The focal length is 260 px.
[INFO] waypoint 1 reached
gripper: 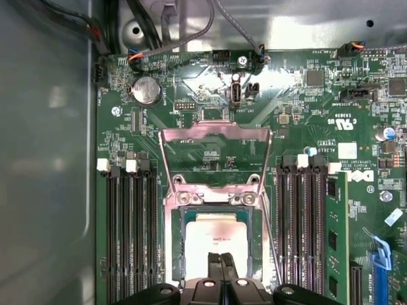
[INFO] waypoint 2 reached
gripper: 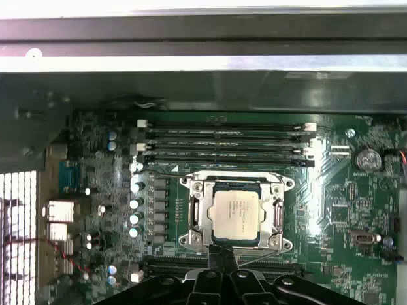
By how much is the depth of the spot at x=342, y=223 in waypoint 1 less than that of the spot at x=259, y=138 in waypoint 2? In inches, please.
3.0 inches.
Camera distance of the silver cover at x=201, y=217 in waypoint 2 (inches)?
9.0 inches.
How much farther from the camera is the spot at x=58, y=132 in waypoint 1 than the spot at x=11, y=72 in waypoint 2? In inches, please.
2.4 inches.
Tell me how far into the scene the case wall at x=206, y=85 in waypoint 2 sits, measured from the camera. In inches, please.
6.3 inches.
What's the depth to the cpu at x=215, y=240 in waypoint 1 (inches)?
7.0 inches.
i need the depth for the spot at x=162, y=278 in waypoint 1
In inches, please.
7.4 inches.
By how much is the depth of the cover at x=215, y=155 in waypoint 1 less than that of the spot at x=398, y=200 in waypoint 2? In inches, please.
1.3 inches.
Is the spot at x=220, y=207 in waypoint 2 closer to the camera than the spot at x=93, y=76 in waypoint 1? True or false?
False.
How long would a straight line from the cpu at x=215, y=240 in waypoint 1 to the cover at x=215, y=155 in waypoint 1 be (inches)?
2.4 inches.
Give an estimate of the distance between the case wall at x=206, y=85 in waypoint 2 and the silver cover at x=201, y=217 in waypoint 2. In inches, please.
4.8 inches.
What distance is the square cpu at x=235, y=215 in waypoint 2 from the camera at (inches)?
8.9 inches.
